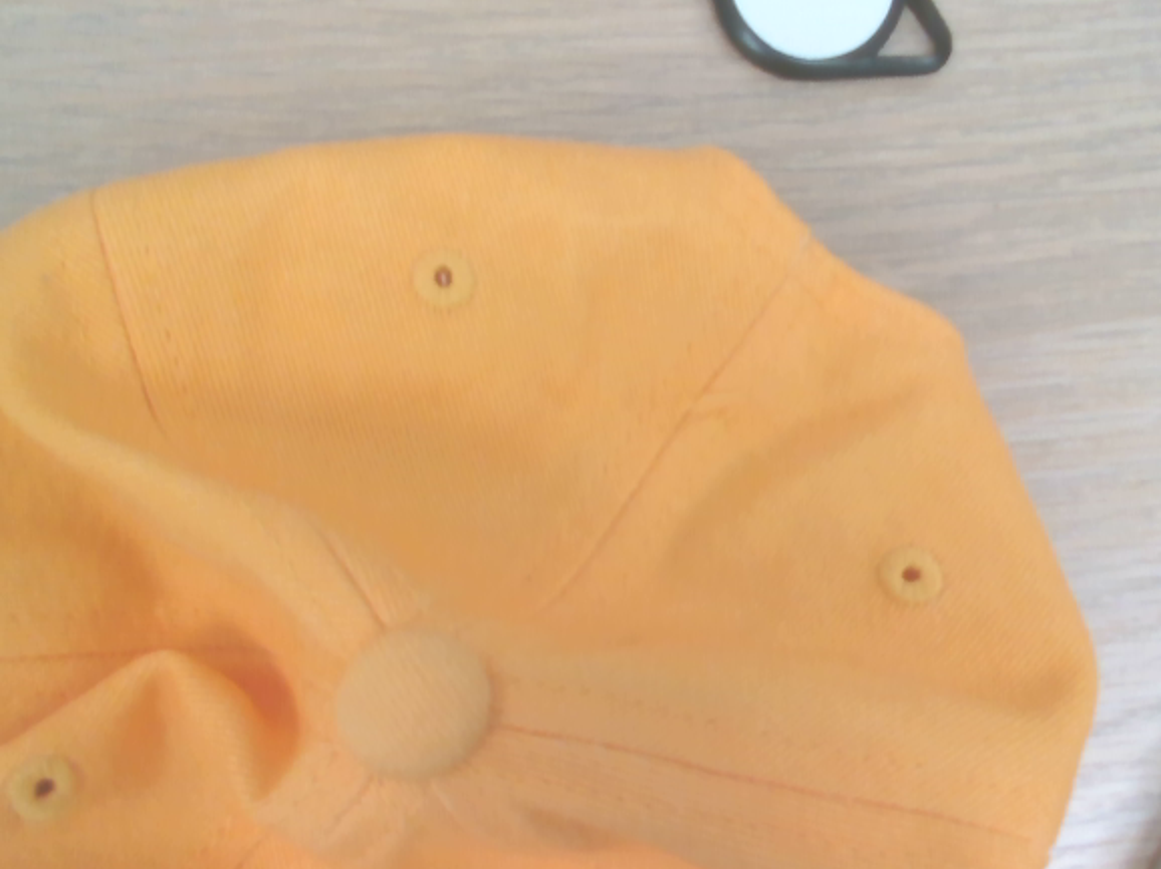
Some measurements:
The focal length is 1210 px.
The span of the round fabric button seen at (412,703) from edge to edge is 16 millimetres.
The actual distance between the round fabric button seen at (412,703) and the cap seen at (525,562) is close to 33 millimetres.
Weighing the cap against the round fabric button seen at (412,703) for camera distance, the nearer is the round fabric button.
